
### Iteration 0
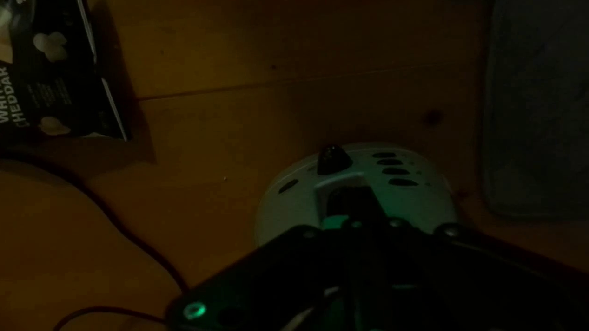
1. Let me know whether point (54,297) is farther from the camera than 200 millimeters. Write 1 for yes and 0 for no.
1
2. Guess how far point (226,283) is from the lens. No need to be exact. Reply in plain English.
Close to 93 millimeters.
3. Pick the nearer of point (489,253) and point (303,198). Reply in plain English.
Point (489,253), I think.
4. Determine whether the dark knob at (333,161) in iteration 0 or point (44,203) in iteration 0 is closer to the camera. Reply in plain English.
Going with the dark knob at (333,161) in iteration 0.

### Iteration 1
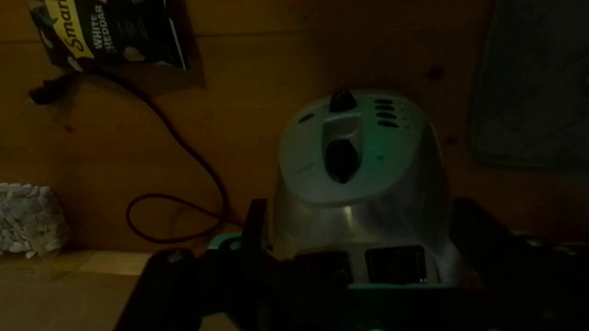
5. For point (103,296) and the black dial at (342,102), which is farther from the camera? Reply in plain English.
The farther one is point (103,296).
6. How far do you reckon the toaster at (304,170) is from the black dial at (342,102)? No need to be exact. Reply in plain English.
Estimated: 81 millimeters.
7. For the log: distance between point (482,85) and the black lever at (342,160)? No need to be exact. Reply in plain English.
Approximately 202 millimeters.
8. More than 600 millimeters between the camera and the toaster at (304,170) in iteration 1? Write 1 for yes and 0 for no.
0
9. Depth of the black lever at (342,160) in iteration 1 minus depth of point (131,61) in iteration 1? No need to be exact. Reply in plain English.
Estimated -117 millimeters.
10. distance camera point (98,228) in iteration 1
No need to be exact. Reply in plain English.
The camera is 508 millimeters from point (98,228) in iteration 1.
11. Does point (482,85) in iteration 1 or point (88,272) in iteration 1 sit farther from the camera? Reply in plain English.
Point (88,272) in iteration 1, by depth.
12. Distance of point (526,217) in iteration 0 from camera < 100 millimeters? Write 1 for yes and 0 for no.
0
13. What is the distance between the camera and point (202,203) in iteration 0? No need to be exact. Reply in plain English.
Estimated at 312 millimeters.
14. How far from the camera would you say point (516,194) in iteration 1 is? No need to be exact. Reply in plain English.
I'd estimate 385 millimeters.
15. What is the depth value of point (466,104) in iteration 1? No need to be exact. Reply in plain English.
That's 346 millimeters.
